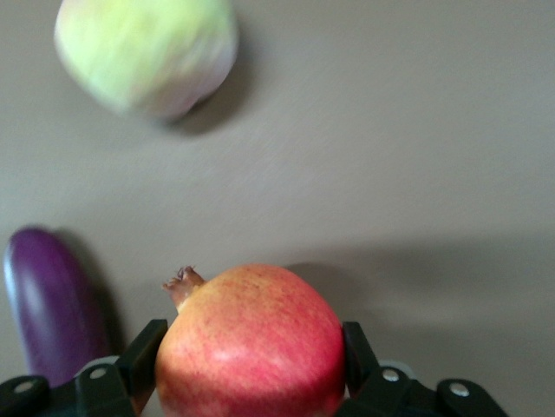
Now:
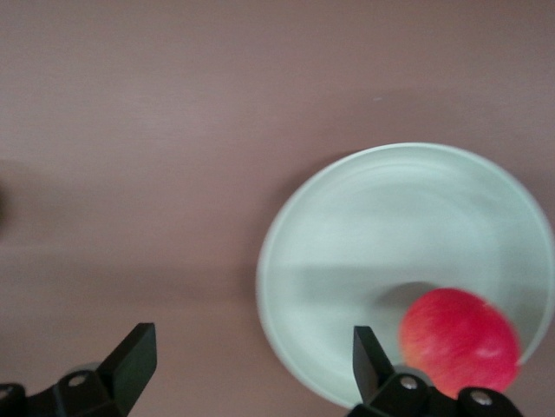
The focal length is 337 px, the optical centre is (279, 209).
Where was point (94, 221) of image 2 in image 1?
[414, 59]
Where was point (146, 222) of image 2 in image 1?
[510, 44]
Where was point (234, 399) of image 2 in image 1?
out of view
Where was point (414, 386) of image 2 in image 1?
on the gripper
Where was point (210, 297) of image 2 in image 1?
out of view
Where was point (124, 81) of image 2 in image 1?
out of view
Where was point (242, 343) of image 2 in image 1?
out of view
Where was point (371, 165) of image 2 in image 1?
out of view
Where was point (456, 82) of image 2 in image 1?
out of view
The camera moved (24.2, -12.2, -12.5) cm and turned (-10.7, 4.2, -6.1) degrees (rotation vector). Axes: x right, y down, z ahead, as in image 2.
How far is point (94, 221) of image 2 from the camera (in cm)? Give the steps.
Same point in image 1: (414, 59)
Lens distortion: small
Without the rotation = (414, 59) rotated by (10.7, -4.2, 6.1) degrees = (418, -2)
Parallax in x = 418 - 94 = 324 px
Pixels from centre = 418 - 279 = 139 px
Depth = (focal length * move right - pixels from centre * move ahead) / parallax = (337 * 24.2 - 139 * (-12.5)) / 324 = (8155.4 - (-1737.5)) / 324 = 9892.9 / 324 = 30.5 cm
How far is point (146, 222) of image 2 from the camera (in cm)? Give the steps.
Same point in image 1: (510, 44)
Lens distortion: small
Without the rotation = (510, 44) rotated by (10.7, -4.2, 6.1) degrees = (518, -4)
Parallax in x = 518 - 146 = 372 px
Pixels from centre = 518 - 279 = 239 px
Depth = (focal length * move right - pixels from centre * move ahead) / parallax = (337 * 24.2 - 239 * (-12.5)) / 372 = (8155.4 - (-2987.5)) / 372 = 11142.9 / 372 = 30.0 cm
